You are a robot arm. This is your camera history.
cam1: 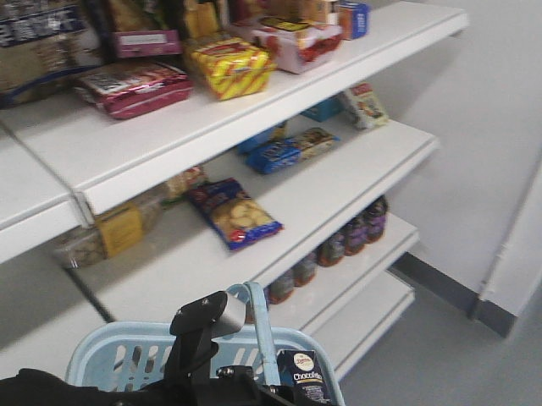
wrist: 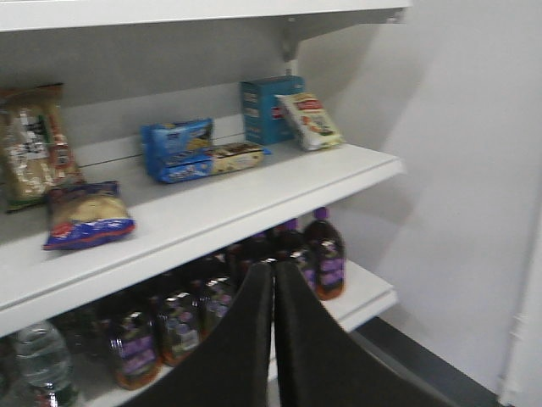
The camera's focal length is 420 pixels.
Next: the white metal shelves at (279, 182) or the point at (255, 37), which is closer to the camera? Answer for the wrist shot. The white metal shelves at (279, 182)
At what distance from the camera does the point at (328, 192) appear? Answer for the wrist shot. 75.5 cm
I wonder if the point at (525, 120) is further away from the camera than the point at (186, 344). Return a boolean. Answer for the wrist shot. True
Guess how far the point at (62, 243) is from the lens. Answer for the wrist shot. 55.4 cm
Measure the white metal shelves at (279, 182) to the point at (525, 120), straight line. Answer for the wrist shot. 50.4 cm
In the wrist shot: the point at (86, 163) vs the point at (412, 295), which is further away The point at (412, 295)
